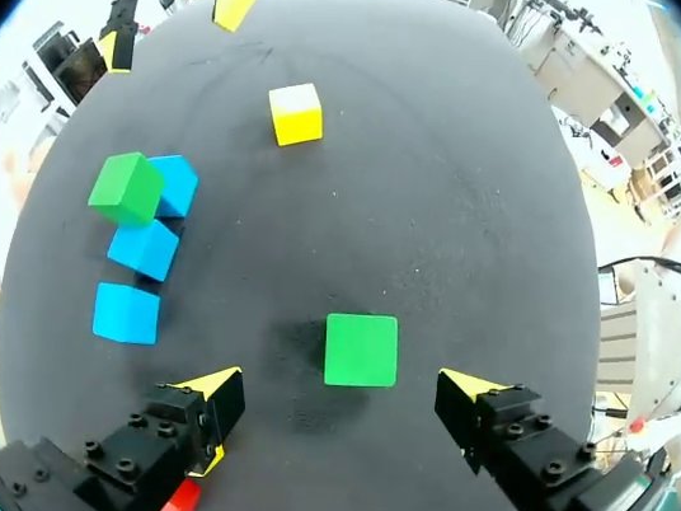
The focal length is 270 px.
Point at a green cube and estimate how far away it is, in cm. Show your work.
Position in the image: (361, 342)
Opposite edges: (325, 348), (396, 352)
Span in pixels = √((396 - 325)² + (352 - 348)²) = 71 px
Physical span ≈ 2.9 cm
Depth = focal length · physical span / span in pixels = 270 · 2.9 / 71 = 11.0 cm
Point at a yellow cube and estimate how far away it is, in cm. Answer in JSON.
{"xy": [294, 104], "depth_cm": 14.0}
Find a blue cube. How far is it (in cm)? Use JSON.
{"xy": [127, 308], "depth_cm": 10.8}
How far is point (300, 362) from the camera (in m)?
0.132
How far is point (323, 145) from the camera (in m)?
0.167
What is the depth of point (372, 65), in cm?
19.7
